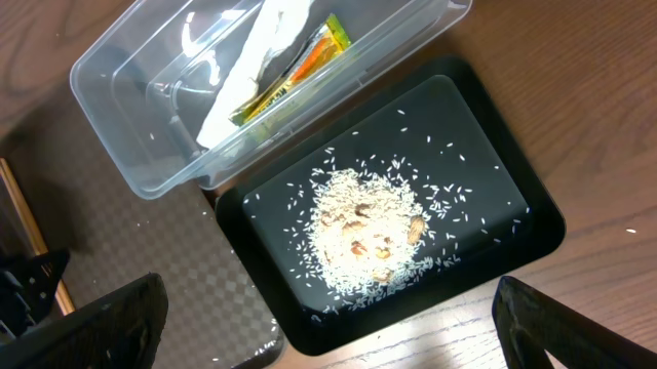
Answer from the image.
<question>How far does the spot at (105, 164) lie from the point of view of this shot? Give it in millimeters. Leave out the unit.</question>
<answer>402</answer>
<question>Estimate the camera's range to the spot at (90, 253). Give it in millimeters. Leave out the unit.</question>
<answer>424</answer>
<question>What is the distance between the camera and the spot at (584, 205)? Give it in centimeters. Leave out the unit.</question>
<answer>28.7</answer>
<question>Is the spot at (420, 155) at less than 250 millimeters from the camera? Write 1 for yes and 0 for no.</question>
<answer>0</answer>
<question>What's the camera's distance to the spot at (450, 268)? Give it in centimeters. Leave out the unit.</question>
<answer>32.1</answer>
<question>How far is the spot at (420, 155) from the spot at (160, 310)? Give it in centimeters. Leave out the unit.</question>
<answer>26.7</answer>
